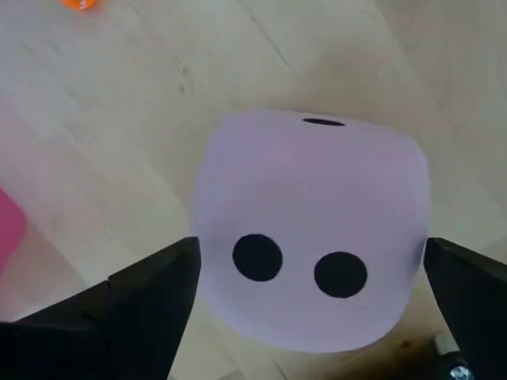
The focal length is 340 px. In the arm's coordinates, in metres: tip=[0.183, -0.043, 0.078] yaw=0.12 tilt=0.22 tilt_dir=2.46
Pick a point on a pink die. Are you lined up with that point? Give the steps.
Pink die: at (312, 195)
Where the gripper would land: (311, 238)
Error right in the picture ≈ 0.000 m
Error up in the picture ≈ 0.015 m
Picture right, in the arm's axes = (cos(yaw), sin(yaw)) = (cos(0.12), sin(0.12)) = (0.993, 0.120)
Picture up, in the arm's axes = (-sin(yaw), cos(yaw)) = (-0.120, 0.993)
Move = error right × picture right + error up × picture up = 0.000 × (0.993, 0.120) + 0.015 × (-0.120, 0.993) = (-0.002, 0.015) m
Goal = tip + move = (0.183, -0.043) + (-0.002, 0.015) = (0.181, -0.028) m
Distance to move = √((-0.002)² + 0.015²) = 0.015 m
Lined up (within 0.02 m)? 0.015 < 0.02, so yes
